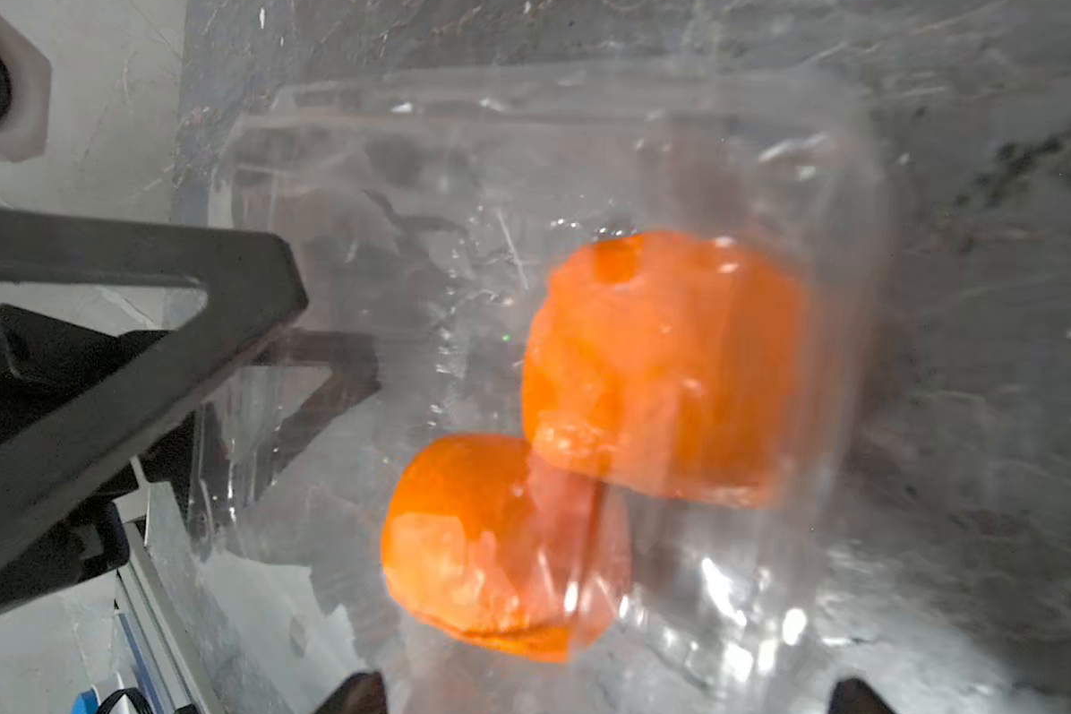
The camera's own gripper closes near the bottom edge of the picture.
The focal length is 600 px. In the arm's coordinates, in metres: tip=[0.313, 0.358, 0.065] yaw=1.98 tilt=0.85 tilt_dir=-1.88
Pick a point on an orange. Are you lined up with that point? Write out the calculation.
Orange: at (503, 532)
Going straight down, the gripper lands at: (758, 620)
Offset right in the image ≈ -0.036 m
Offset up in the image ≈ 0.019 m
Image right, in the arm's axes = (cos(yaw), sin(yaw)) = (cos(1.98), sin(1.98)) = (-0.398, 0.917)
Image up, in the arm's axes = (-sin(yaw), cos(yaw)) = (-0.917, -0.398)
Move = offset right · image right + offset up · image up = -0.036 · (-0.398, 0.917) + 0.019 · (-0.917, -0.398) = (-0.003, -0.041) m
Goal = tip + move = (0.313, 0.358) + (-0.003, -0.041) = (0.310, 0.317) m
Distance to move = √((-0.003)² + (-0.041)²) = 0.041 m
Lined up (within 0.02 m)? 0.041 ≥ 0.02, so no
